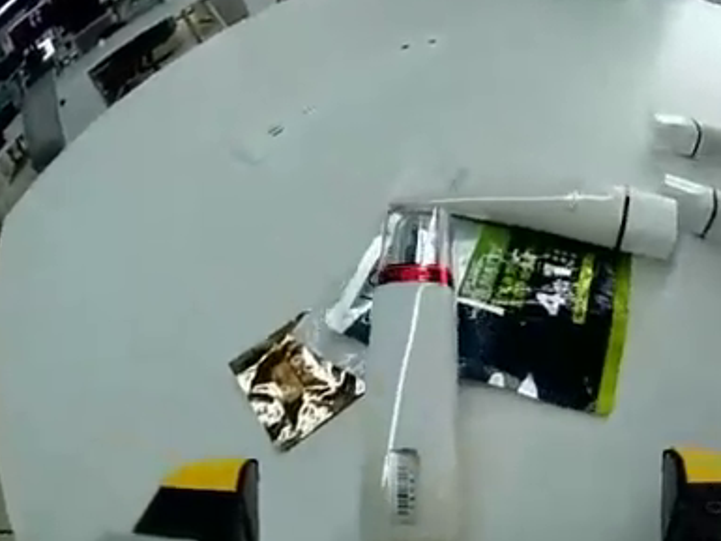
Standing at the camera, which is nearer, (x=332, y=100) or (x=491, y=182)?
(x=491, y=182)

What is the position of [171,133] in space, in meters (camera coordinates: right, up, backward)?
(-0.257, 0.174, -0.456)

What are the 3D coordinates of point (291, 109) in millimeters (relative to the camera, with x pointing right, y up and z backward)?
(-81, 169, -395)

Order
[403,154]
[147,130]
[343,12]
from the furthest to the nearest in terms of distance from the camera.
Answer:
[343,12] → [147,130] → [403,154]

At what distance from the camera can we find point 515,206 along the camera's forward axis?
22.2cm

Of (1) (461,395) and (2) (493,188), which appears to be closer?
(1) (461,395)

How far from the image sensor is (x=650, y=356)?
164 mm

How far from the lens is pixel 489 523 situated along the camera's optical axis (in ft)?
0.481

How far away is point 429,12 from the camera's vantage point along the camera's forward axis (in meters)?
0.509

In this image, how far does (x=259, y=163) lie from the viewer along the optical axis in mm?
348

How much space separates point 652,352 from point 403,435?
0.141 metres

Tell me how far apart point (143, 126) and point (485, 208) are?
1.767ft

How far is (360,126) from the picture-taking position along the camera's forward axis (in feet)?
1.122

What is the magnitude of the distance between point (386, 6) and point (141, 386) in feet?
2.105

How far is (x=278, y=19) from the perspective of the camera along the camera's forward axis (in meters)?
0.663

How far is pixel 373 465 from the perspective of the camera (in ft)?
0.465

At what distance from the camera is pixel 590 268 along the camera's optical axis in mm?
201

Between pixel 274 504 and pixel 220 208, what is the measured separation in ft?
0.779

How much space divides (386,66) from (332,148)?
156 mm

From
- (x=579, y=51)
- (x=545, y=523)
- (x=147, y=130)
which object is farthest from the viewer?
(x=147, y=130)

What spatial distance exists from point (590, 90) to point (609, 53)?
11.9 centimetres

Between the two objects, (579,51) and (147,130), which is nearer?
(579,51)

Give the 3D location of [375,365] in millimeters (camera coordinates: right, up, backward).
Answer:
(6, -41, -168)
